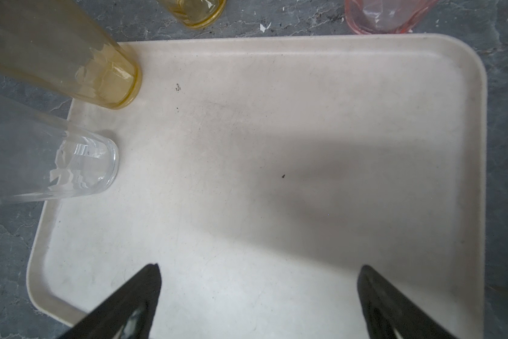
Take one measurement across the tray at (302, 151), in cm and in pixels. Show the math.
Physical span ≈ 31.2 cm
Edges: (110, 186), (484, 186)
Span in pixels = 484 - 110 = 374 px
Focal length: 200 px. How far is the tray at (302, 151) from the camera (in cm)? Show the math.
Distance = focal length × physical span / span in pixels = 200 × 31.2 / 374 = 16.7 cm
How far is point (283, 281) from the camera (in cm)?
16.0
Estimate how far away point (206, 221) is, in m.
0.183
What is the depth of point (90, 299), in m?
0.200
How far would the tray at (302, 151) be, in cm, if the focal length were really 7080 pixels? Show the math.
Distance = focal length × physical span / span in pixels = 7080 × 31.2 / 374 = 590.6 cm
